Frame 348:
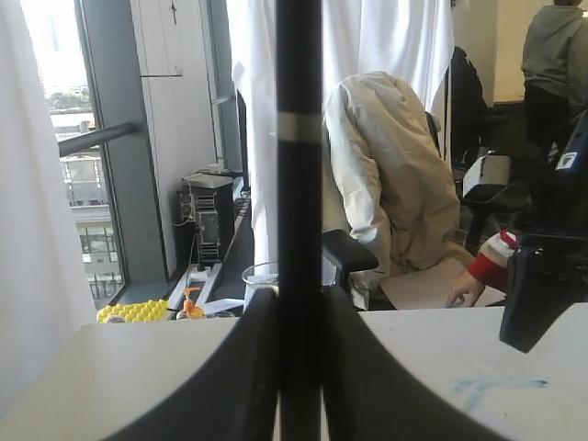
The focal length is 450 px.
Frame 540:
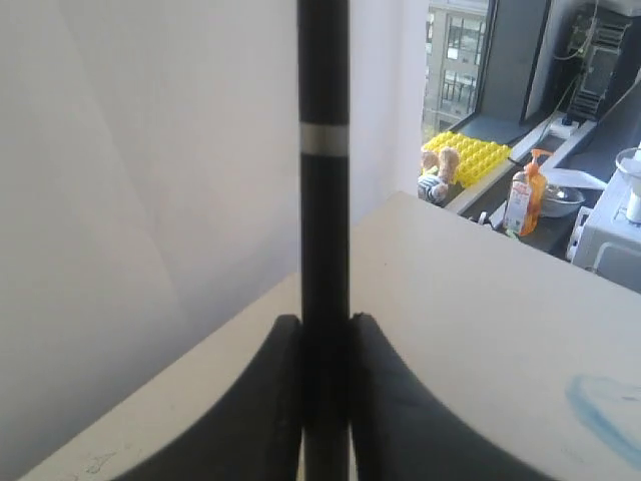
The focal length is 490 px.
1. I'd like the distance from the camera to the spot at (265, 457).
roughly 0.06m
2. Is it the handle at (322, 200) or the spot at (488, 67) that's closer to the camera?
the handle at (322, 200)
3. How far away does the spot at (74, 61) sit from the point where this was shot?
roughly 0.34m
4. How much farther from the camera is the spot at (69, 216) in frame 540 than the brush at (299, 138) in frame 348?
0.30m
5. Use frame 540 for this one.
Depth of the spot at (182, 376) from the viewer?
roughly 0.45m
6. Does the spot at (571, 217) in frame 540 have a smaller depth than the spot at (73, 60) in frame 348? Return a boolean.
true
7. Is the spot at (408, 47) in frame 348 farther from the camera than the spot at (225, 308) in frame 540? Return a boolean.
true
